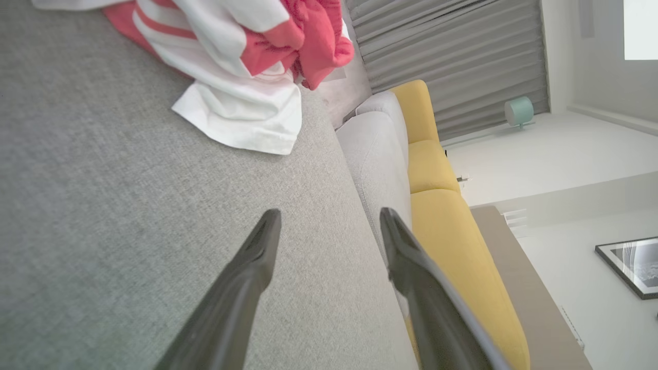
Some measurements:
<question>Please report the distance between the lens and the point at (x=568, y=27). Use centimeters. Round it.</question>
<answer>260 centimeters</answer>
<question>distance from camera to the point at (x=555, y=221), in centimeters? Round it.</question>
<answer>176 centimeters</answer>
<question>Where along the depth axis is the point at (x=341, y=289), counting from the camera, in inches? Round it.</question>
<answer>10 inches</answer>
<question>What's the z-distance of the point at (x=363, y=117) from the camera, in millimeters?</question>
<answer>1398 millimeters</answer>
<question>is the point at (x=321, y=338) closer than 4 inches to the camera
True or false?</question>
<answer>false</answer>
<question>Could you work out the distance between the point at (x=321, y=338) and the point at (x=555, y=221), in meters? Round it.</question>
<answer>2.26 meters</answer>
